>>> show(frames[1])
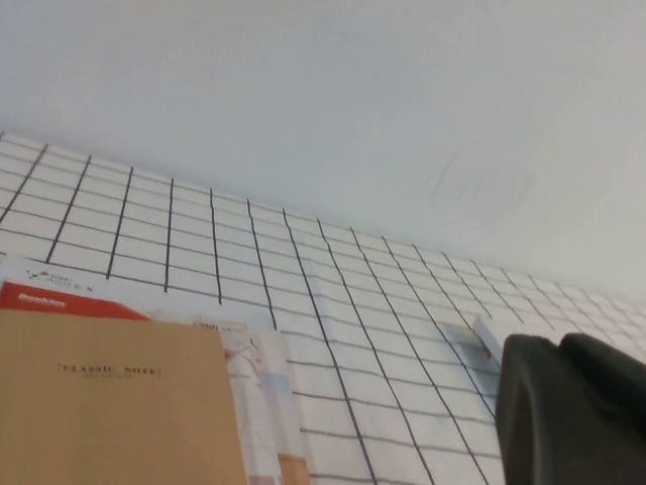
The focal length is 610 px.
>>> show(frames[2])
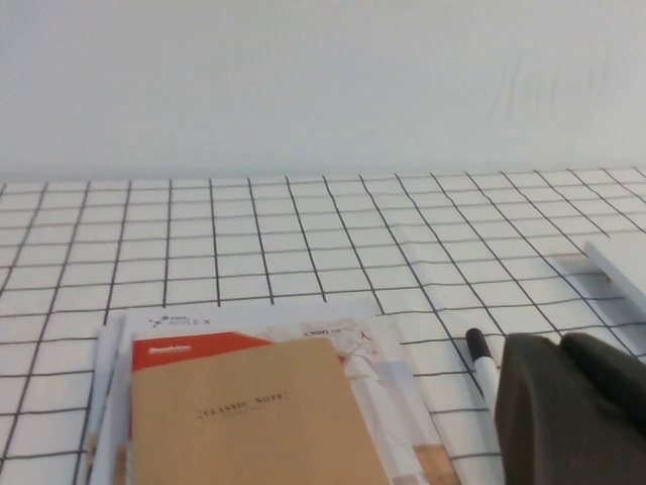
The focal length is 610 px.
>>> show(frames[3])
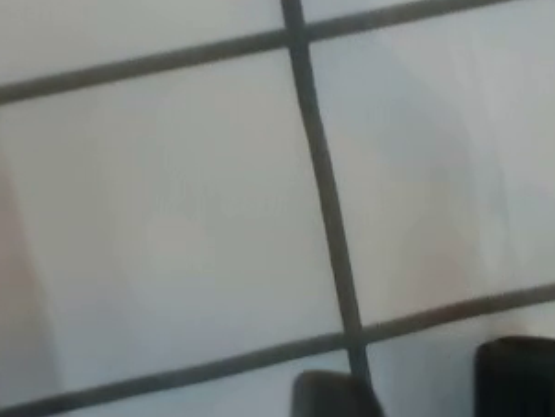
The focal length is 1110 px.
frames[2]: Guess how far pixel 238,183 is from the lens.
The photo places pixel 238,183 at a depth of 76.9 centimeters.

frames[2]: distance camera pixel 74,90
Looking through the camera, pixel 74,90 is about 69.8 centimeters away.

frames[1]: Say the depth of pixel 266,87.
Judging by eye, pixel 266,87 is 71.8 centimeters from the camera.

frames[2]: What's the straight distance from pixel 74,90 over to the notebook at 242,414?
The estimated distance from the notebook at 242,414 to pixel 74,90 is 48.0 centimeters.

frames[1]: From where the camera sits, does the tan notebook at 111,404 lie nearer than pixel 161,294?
Yes

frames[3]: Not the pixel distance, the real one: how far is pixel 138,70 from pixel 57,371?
Going straight from pixel 138,70 to pixel 57,371 covers 3.9 centimeters.

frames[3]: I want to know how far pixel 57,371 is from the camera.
Pixel 57,371 sits 13.5 centimeters from the camera.

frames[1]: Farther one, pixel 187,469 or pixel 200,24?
Of pixel 187,469 and pixel 200,24, the more distant from the viewpoint is pixel 200,24.

